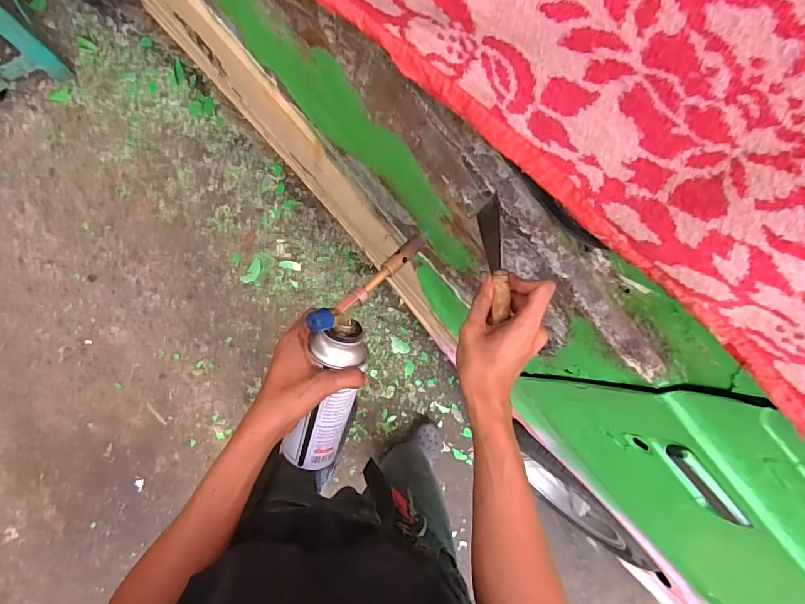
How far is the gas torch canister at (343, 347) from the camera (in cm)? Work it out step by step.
Opposite edges: (422, 235), (318, 489)
Actual size ≈ 28.2 cm
Apparent size = √((422 - 318)² + (489 - 235)²) = 274 px
Focal length ≈ 460 px
Distance from the camera = focal length · actual size / apparent size = 460 · 28.2 / 274 = 47.3 cm
